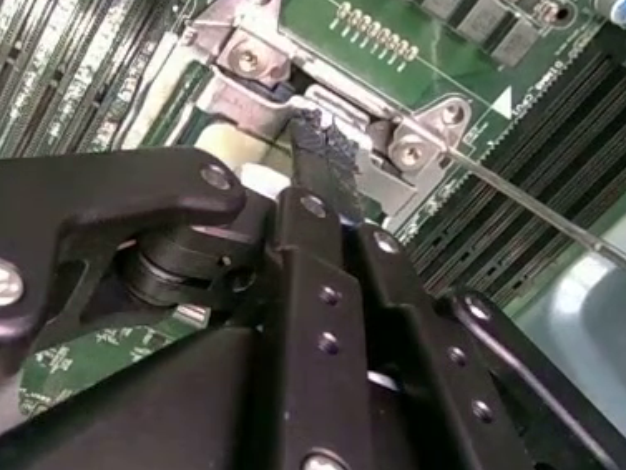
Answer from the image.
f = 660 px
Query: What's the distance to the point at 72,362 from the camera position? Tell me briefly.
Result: Depth: 19.9 centimetres.
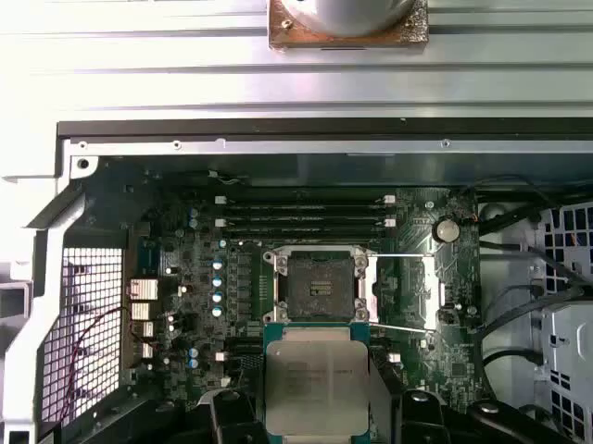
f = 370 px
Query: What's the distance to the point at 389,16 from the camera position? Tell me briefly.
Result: Depth: 34.0 centimetres.
